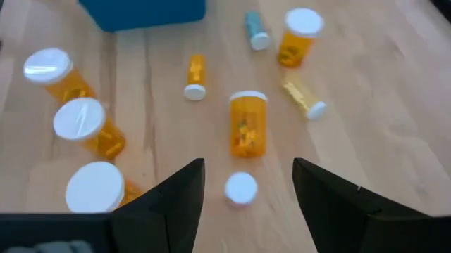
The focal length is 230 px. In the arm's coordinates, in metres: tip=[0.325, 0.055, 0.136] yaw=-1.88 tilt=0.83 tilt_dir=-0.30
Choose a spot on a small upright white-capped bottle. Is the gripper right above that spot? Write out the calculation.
Small upright white-capped bottle: at (241, 189)
Going straight down, the gripper lands at: (241, 198)
Gap right in the picture ~ 0.001 m
Gap up in the picture ~ 0.008 m
Picture right, in the arm's axes = (cos(yaw), sin(yaw)) = (cos(-1.88), sin(-1.88)) = (-0.304, -0.953)
Picture up, in the arm's axes = (-sin(yaw), cos(yaw)) = (0.953, -0.304)
Move = gap right * picture right + gap up * picture up = 0.001 * (-0.304, -0.953) + 0.008 * (0.953, -0.304) = (0.007, -0.003) m
Goal = tip + move = (0.325, 0.055) + (0.007, -0.003) = (0.332, 0.052) m
Distance to move = sqrt(0.007**2 + (-0.003)**2) = 0.008 m
Lined up (within 0.02 m)? 0.008 < 0.02, so yes
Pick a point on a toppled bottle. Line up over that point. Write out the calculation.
Toppled bottle: at (246, 123)
Going straight down, the gripper lands at: (241, 198)
Gap right in the picture ~ 0.010 m
Gap up in the picture ~ 0.086 m
Picture right, in the arm's axes = (cos(yaw), sin(yaw)) = (cos(-1.88), sin(-1.88)) = (-0.304, -0.953)
Picture up, in the arm's axes = (-sin(yaw), cos(yaw)) = (0.953, -0.304)
Move = gap right * picture right + gap up * picture up = 0.010 * (-0.304, -0.953) + 0.086 * (0.953, -0.304) = (0.079, -0.036) m
Goal = tip + move = (0.325, 0.055) + (0.079, -0.036) = (0.404, 0.019) m
Distance to move = sqrt(0.079**2 + (-0.036)**2) = 0.087 m
Lined up to begin with (within 0.02 m)? 0.087 >= 0.02, so no
